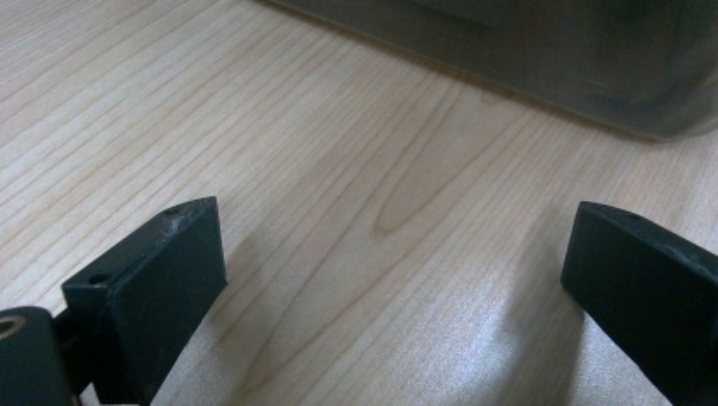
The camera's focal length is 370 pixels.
How far off is the box wall near 524,60 from whoever took this picture, in inches? Round it. Return JSON.
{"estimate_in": 5}
How far do you reckon the spot at 442,61 is from the spot at 669,202, in inches? Round it. Return JSON.
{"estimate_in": 3}
I need to know which of the spot at 190,100 and the spot at 556,315 is farther from the camera. Return JSON.
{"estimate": "spot at 190,100"}
